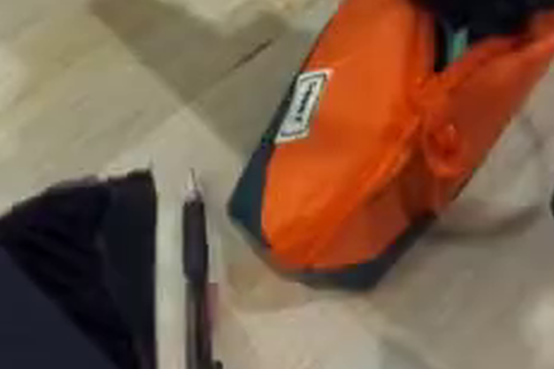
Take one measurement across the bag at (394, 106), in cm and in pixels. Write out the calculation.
Physical size ≈ 8.8 cm
Edges: (313, 50), (478, 165)
Size in pixels = sqrt((478 - 313)^2 + (165 - 50)^2) = 201 px
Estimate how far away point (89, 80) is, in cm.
45.1
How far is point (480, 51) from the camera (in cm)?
34.7
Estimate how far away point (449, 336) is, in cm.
38.9
